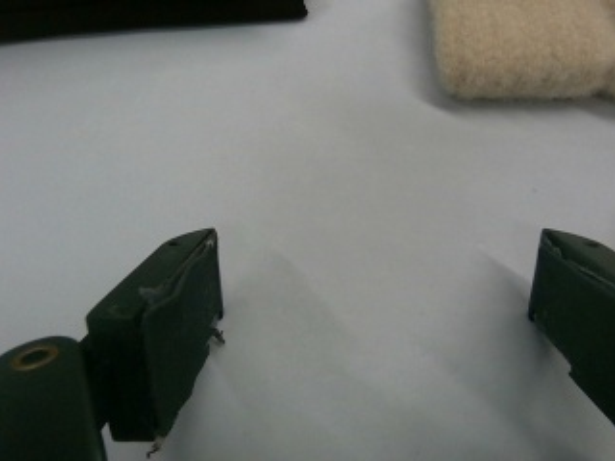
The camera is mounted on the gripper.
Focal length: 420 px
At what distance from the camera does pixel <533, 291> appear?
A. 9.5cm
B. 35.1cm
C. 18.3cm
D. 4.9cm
A
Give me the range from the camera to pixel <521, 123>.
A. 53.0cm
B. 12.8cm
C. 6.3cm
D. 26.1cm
B
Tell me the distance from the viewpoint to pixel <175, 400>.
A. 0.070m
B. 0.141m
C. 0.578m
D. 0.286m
A
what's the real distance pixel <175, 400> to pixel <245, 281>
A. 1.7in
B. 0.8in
A
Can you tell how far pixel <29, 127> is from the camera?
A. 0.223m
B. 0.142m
B
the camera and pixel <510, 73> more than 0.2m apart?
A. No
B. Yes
A
